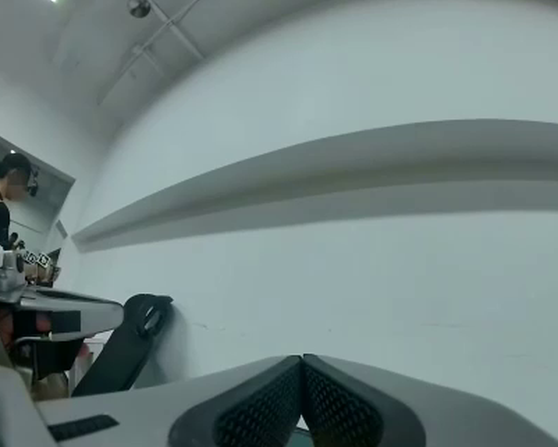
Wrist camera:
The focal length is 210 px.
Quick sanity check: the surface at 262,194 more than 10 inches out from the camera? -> yep
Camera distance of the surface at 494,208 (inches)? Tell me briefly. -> Somewhere near 14.8 inches.
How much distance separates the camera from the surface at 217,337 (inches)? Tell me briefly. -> Its depth is about 24.1 inches.
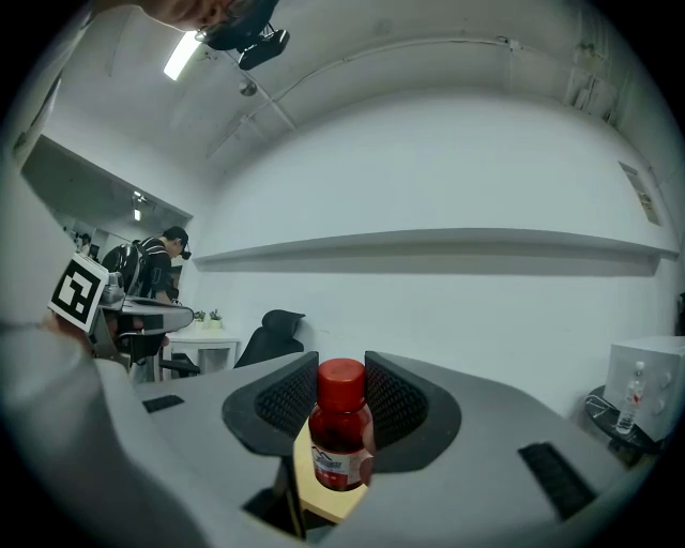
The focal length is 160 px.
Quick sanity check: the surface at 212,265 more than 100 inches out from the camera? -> nope
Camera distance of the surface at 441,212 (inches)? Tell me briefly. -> Somewhere near 24.3 inches.
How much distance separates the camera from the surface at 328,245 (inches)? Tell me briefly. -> Its depth is about 37.6 inches.
